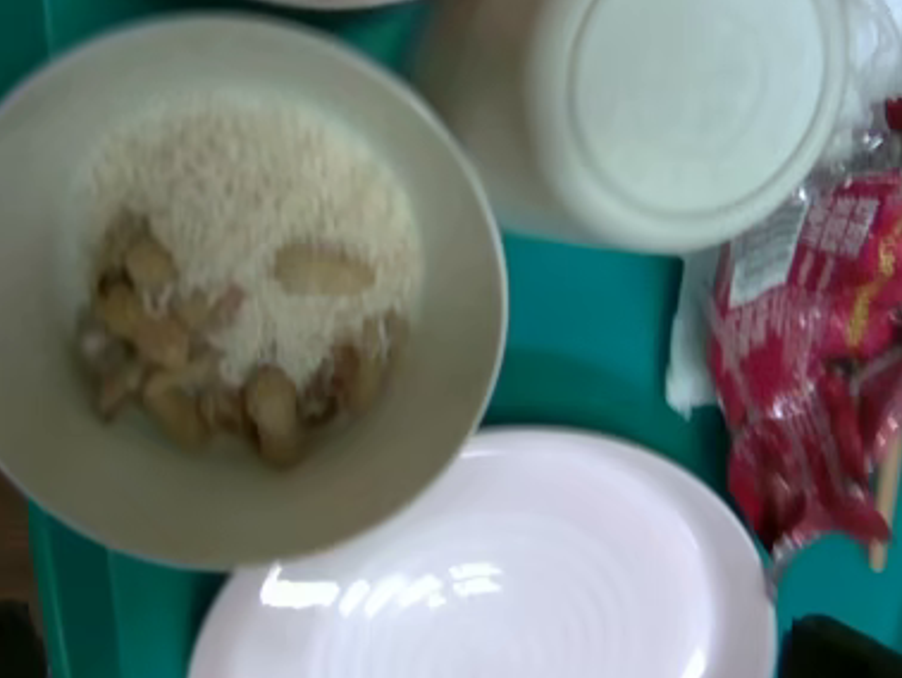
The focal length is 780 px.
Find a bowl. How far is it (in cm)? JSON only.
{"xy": [180, 509], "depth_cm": 18.7}
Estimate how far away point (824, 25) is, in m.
0.124
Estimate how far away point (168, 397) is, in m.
0.194
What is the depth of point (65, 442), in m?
0.180
